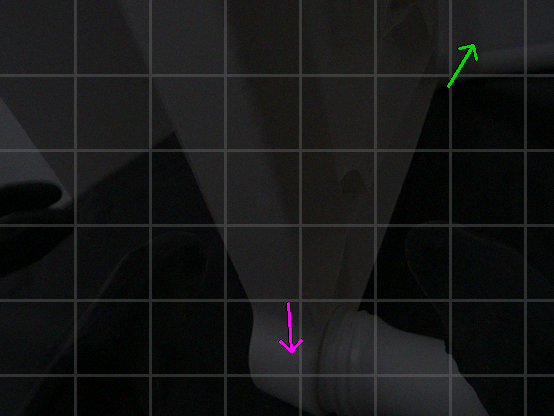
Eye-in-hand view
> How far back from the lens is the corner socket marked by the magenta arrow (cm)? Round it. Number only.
15
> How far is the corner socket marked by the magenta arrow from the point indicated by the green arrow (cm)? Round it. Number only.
54
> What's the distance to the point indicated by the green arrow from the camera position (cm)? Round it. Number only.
51
